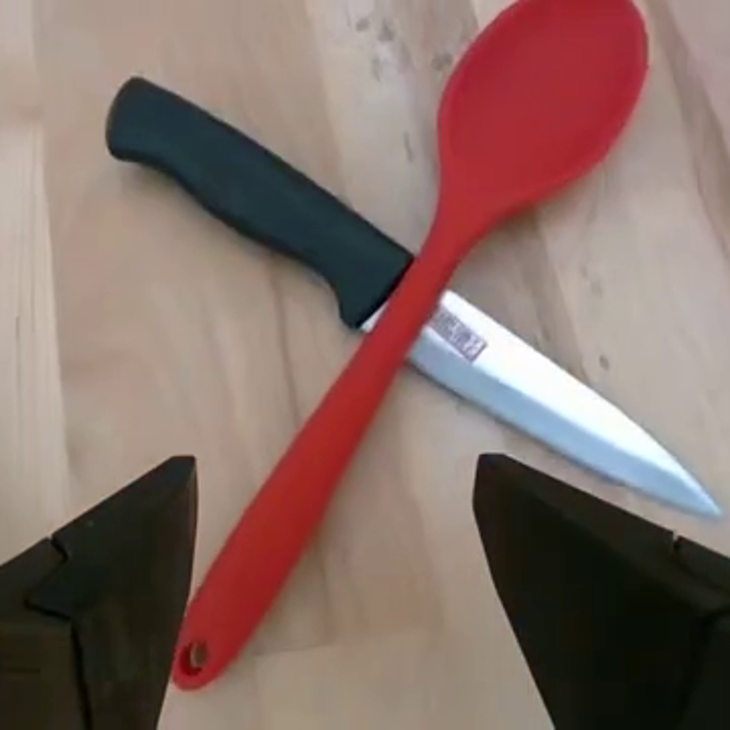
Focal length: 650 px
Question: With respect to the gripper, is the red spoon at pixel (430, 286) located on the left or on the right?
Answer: Right, as far as I can tell.

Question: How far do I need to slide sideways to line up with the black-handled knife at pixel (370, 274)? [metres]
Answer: Just about 0.015 metres right.

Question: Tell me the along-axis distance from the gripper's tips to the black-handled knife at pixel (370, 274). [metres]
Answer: 0.069 metres.

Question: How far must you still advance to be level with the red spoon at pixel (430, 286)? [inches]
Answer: Roughly 2.3 inches.

